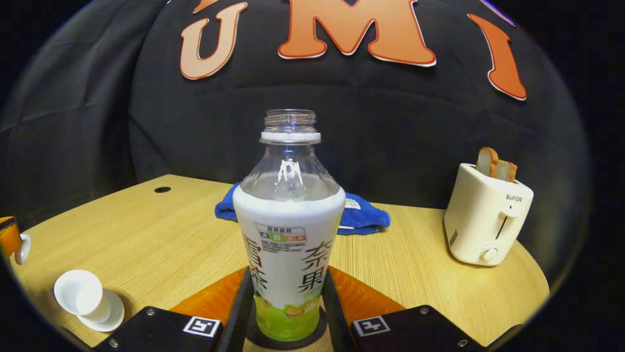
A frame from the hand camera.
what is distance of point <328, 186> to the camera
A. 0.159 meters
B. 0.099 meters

B

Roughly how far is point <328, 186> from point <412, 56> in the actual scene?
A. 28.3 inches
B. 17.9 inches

B

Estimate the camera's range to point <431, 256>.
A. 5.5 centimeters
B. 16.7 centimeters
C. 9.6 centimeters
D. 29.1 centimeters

D

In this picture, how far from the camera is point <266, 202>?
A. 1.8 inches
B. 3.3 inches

B

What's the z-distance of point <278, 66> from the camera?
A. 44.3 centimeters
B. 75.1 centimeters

A

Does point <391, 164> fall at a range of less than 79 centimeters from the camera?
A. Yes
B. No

A

